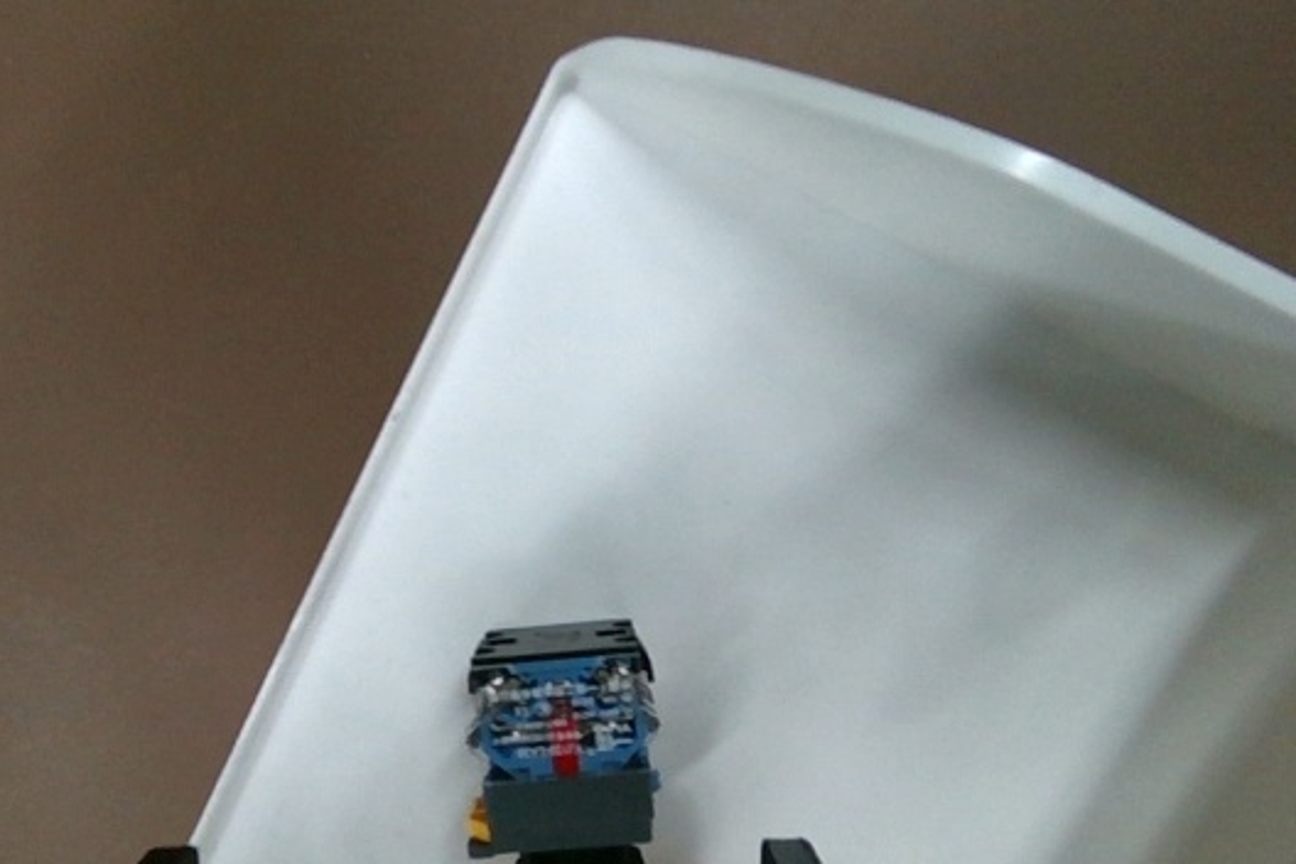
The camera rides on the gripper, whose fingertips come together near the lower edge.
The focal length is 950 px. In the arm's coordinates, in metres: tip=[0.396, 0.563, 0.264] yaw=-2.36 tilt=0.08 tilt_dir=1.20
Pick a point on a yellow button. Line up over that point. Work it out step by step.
Yellow button: pixel (570, 769)
Going straight down, the gripper lands at: (508, 758)
Offset right in the image ≈ 0.013 m
Offset up in the image ≈ -0.003 m
Image right, in the arm's axes = (cos(yaw), sin(yaw)) = (cos(-2.36), sin(-2.36)) = (-0.710, -0.704)
Image up, in the arm's axes = (-sin(yaw), cos(yaw)) = (0.704, -0.710)
Move = offset right × image right + offset up × image up = 0.013 × (-0.710, -0.704) + (-0.003) × (0.704, -0.710) = (-0.011, -0.007) m
New position = tip + move = (0.396, 0.563) + (-0.011, -0.007) = (0.385, 0.556) m
Distance to move = √((-0.011)² + (-0.007)²) = 0.013 m
Lined up already (within 0.02 m)? 0.013 < 0.02, so yes
